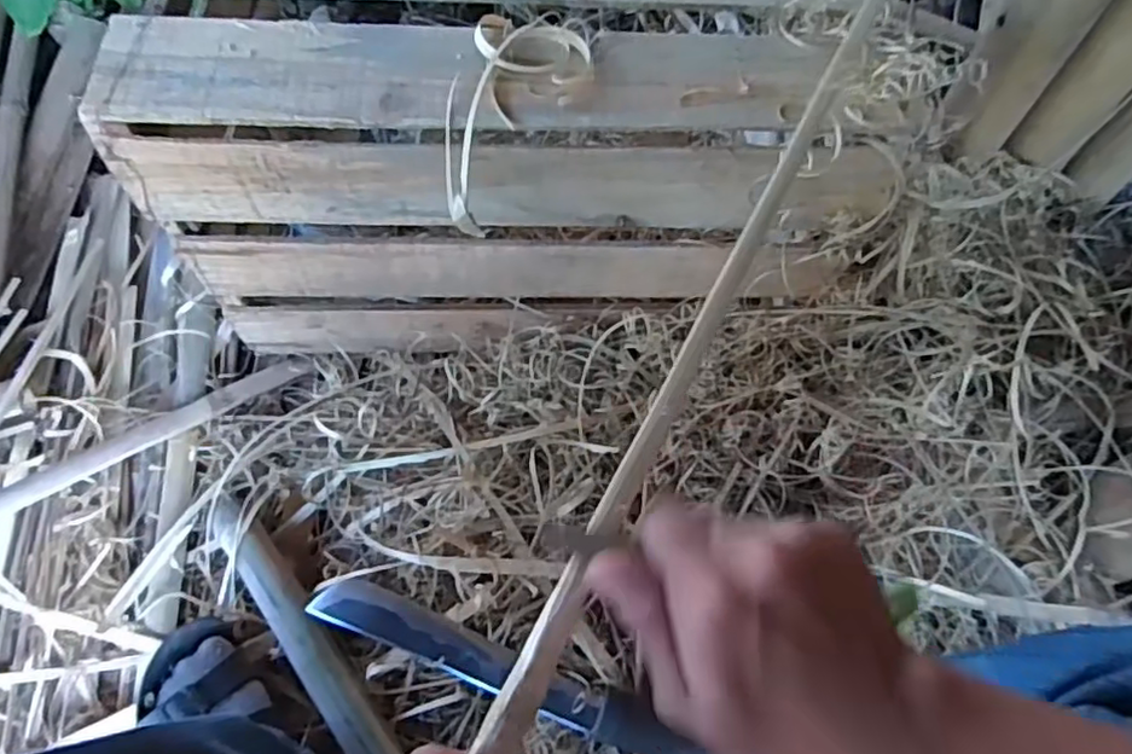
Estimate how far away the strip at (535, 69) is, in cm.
51.9
